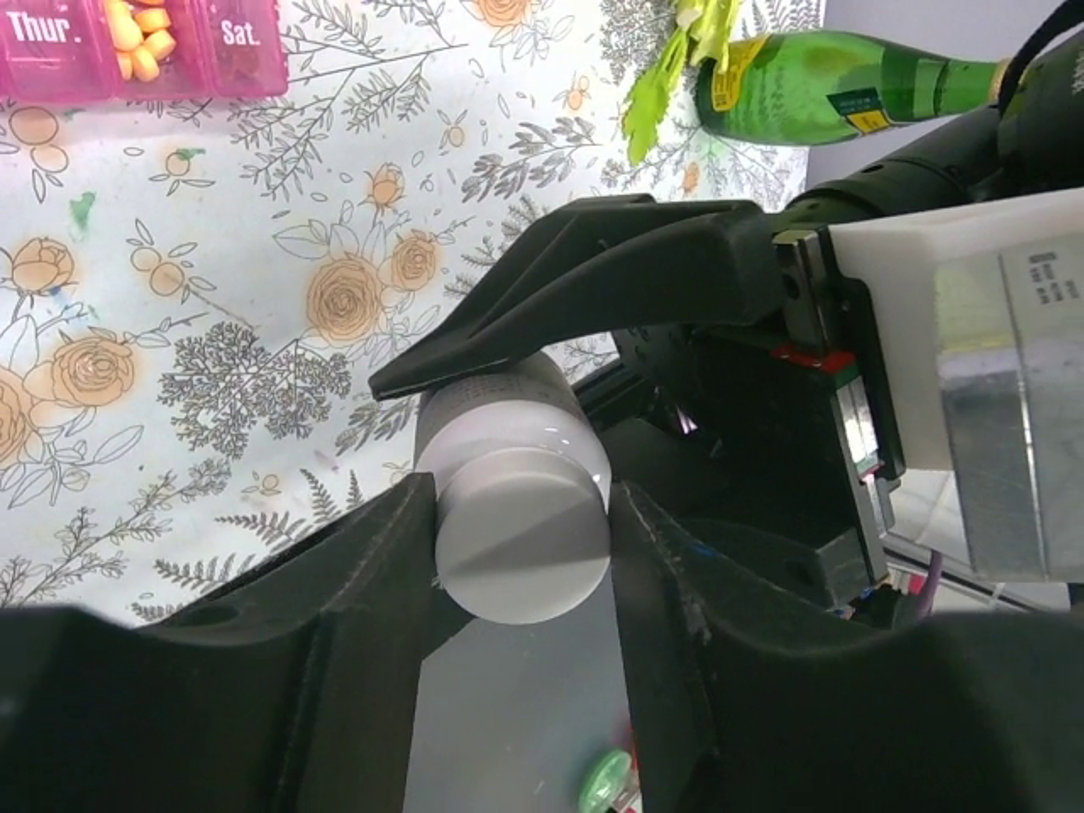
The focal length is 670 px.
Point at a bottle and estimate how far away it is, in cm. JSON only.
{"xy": [510, 447], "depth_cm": 14.7}
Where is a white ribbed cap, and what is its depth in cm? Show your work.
Pixel: (525, 525)
Edge pixels: (522, 449), (522, 622)
Span in pixels = 622 − 449 = 173 px
Real span ≈ 4.0 cm
Depth = focal length × real span ÷ span in pixels = 670 × 4.0 ÷ 173 = 15.5 cm
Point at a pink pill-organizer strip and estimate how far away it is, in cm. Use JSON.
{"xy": [58, 51], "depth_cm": 18.8}
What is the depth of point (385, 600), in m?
0.100
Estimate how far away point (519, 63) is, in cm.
33.6
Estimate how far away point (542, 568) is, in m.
0.145
